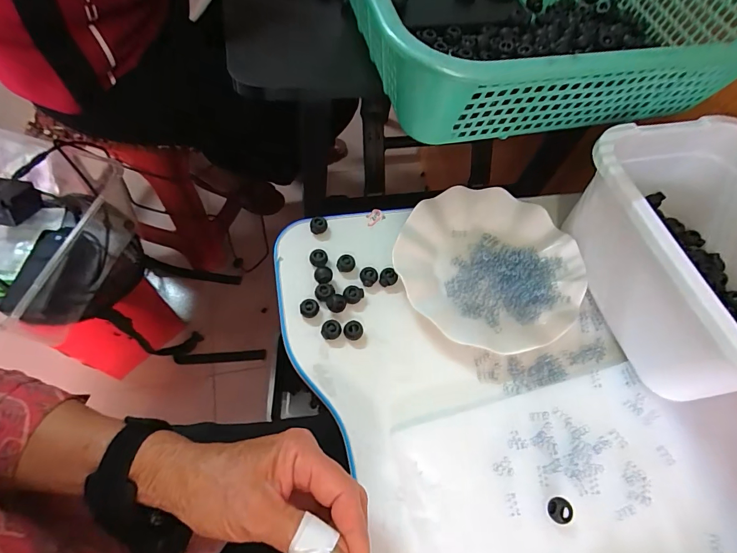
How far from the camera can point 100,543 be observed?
1.043ft

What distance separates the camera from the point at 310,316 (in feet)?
1.207

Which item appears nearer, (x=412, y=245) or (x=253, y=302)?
(x=412, y=245)

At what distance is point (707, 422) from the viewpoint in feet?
1.157

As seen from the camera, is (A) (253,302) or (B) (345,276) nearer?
(B) (345,276)

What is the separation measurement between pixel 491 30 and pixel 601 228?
0.761 ft

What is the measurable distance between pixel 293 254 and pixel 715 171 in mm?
447

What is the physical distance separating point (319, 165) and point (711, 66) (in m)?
1.053

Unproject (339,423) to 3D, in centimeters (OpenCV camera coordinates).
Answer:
(-2.4, 12.5, 33.5)

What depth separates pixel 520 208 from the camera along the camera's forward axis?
0.439 metres

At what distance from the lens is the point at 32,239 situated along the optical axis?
704 mm

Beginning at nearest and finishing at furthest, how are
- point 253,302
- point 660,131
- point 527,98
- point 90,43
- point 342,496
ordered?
point 342,496, point 527,98, point 660,131, point 90,43, point 253,302

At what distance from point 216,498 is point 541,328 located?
0.298 metres

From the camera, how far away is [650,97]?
359mm

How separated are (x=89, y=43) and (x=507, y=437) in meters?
0.734

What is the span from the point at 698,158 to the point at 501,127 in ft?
0.766

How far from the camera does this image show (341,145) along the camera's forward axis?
4.355ft

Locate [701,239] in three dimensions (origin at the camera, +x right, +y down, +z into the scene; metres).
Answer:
(0.372, -0.041, 0.441)

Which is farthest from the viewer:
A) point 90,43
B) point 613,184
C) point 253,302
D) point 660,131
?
point 253,302

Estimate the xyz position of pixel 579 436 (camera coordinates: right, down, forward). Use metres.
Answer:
(0.182, 0.137, 0.340)

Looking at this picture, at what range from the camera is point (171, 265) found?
1.050 m

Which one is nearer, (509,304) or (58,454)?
(58,454)

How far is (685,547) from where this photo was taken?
0.308m
